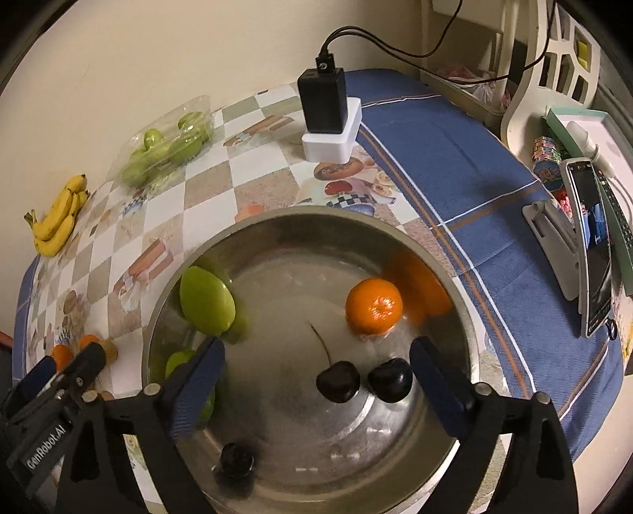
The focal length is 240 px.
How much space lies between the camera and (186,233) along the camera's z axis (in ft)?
0.761

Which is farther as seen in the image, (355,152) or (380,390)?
(355,152)

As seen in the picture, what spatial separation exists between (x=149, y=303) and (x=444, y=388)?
25.4 cm

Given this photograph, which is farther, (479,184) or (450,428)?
(479,184)

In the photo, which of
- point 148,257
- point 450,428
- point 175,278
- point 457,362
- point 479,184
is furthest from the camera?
point 148,257

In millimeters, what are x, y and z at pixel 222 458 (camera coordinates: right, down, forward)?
(-64, 129, 122)

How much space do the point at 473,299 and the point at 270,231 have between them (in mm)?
169

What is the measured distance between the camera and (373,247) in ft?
0.559

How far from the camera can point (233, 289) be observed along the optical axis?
0.192 m

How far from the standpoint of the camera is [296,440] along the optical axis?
14.0 centimetres

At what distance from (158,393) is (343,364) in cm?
10.9

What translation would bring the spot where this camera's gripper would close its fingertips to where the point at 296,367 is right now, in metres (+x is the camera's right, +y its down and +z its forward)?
(-0.014, 0.032, 0.034)

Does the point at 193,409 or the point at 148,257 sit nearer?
the point at 193,409

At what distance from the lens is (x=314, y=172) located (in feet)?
0.790

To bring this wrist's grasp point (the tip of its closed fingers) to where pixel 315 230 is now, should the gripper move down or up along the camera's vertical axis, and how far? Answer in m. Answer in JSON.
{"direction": "up", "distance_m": 0.068}

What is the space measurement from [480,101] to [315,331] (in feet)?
1.537

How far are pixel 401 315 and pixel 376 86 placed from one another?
1.282 ft

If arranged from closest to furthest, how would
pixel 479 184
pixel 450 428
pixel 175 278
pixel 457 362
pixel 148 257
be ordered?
pixel 450 428 < pixel 457 362 < pixel 175 278 < pixel 479 184 < pixel 148 257

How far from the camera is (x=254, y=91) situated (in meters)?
0.355

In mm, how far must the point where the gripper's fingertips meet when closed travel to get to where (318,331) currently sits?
43

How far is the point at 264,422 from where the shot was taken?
0.148 m

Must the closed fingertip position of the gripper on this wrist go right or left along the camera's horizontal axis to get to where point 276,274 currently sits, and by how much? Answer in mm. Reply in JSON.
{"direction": "left", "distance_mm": 33}

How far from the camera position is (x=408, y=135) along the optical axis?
0.249m

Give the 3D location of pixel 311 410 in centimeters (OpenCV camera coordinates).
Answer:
(-0.3, 9.6, 14.9)

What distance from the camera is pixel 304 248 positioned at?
0.191 meters

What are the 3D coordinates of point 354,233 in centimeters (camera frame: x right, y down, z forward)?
(2.8, -2.8, 17.3)

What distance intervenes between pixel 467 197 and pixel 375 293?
0.153 metres
